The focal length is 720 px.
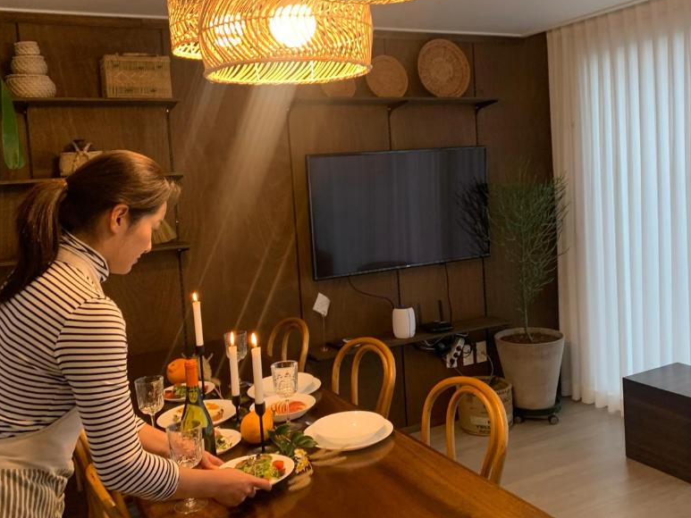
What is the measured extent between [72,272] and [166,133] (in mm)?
2376

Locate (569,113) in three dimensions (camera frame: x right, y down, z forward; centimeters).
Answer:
(144, -93, 454)

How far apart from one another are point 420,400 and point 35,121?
8.78 ft

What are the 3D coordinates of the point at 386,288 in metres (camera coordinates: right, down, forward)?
(0.25, 0.17, 4.33)

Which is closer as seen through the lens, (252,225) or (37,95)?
(37,95)

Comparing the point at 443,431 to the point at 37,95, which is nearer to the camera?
the point at 37,95

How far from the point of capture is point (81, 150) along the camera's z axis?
339 centimetres

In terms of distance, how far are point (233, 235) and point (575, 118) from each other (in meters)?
2.28

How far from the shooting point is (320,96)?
3999 millimetres

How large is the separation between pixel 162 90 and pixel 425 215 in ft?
5.47

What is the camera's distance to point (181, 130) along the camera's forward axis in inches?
149

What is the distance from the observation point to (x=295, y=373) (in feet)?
7.69

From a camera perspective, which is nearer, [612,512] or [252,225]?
[612,512]

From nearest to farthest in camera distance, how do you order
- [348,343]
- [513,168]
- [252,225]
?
1. [348,343]
2. [252,225]
3. [513,168]

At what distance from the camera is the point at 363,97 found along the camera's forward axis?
4012 millimetres

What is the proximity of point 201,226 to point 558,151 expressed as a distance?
237 centimetres

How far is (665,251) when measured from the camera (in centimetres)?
400

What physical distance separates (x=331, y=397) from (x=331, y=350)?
4.82 feet

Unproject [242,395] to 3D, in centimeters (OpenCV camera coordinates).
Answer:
(-38, 50, 268)

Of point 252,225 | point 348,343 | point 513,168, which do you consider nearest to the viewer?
point 348,343

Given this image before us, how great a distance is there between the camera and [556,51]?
456 centimetres

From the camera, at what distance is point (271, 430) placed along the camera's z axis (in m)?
2.11

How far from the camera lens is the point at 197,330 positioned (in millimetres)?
2234
